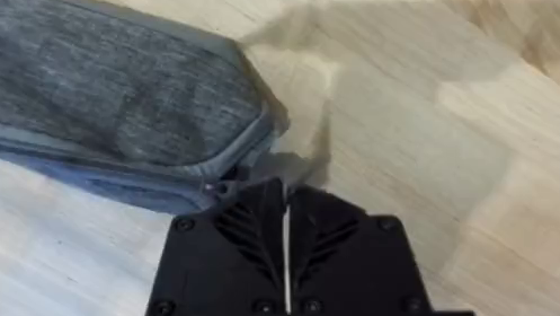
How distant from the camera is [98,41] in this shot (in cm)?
18.8

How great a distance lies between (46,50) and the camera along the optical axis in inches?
7.06

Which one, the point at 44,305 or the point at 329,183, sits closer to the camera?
the point at 329,183

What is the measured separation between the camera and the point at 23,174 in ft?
0.864

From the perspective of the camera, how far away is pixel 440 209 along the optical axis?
25.0 cm

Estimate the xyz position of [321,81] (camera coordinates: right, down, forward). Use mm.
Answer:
(24, -43, 234)

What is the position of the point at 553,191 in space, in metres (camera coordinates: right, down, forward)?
(0.162, 0.020, 0.242)

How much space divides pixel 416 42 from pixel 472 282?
0.514 ft

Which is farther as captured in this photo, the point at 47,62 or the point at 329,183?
the point at 329,183

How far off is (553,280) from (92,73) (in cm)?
29.1

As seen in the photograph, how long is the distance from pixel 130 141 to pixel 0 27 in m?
0.073

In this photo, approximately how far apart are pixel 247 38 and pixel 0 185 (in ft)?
0.609

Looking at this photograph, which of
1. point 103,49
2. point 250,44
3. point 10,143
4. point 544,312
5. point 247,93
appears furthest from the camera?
point 544,312

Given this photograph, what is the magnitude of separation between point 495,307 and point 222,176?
0.201 m

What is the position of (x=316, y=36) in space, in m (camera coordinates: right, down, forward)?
(0.020, -0.066, 0.227)

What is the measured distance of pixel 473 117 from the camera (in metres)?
0.233

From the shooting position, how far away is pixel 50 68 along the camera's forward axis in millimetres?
177

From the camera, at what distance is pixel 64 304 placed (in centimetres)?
29.0

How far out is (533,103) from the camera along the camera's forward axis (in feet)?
0.751

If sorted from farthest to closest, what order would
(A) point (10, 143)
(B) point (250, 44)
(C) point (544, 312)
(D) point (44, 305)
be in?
(D) point (44, 305), (C) point (544, 312), (B) point (250, 44), (A) point (10, 143)

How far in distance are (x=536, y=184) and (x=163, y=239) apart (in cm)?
23.3

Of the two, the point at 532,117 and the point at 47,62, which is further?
the point at 532,117

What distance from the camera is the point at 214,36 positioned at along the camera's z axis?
0.741ft
